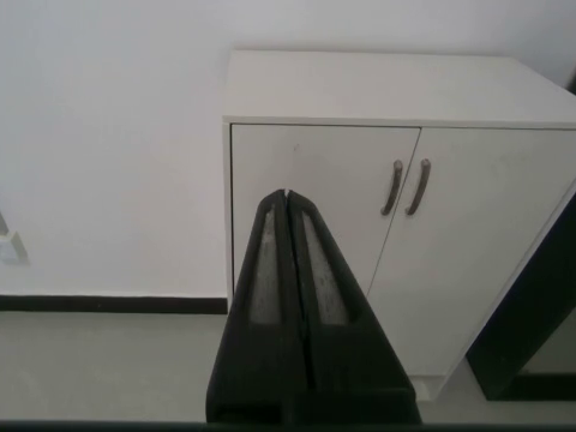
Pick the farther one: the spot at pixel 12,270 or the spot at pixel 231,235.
The spot at pixel 12,270.
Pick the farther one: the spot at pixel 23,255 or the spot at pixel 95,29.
The spot at pixel 23,255.
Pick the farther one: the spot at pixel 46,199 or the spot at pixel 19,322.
The spot at pixel 19,322.
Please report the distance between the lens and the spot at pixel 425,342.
89.6 cm.
